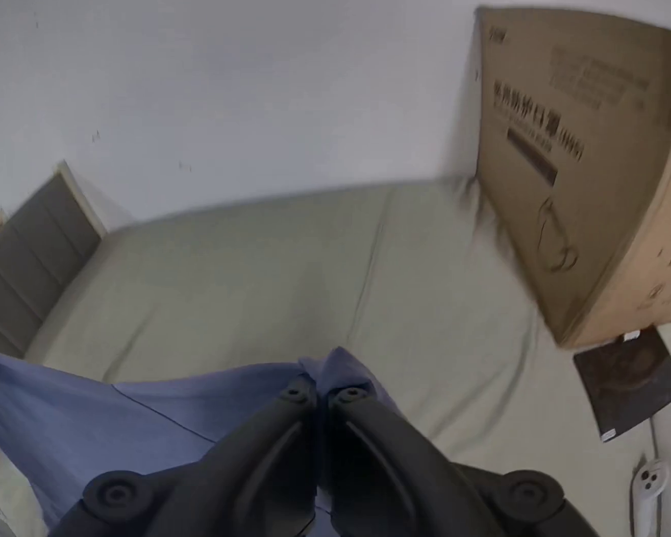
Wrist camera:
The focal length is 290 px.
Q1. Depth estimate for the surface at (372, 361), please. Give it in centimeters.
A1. 44.5 cm or so.

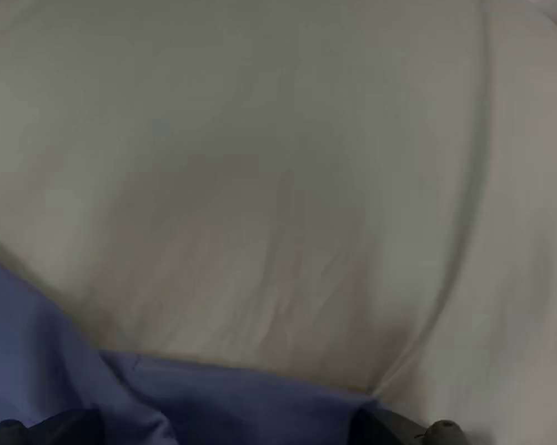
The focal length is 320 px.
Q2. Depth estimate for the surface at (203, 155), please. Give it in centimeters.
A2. 11.2 cm or so.

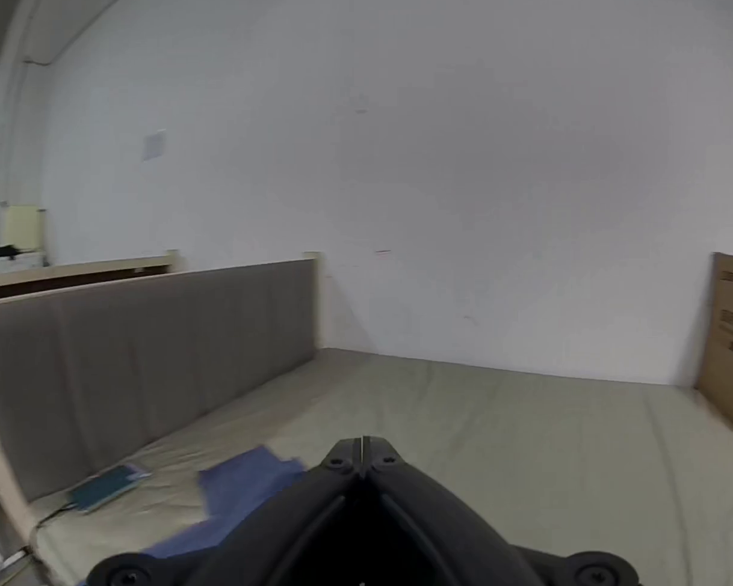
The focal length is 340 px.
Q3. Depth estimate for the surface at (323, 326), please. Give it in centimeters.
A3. 136.1 cm or so.

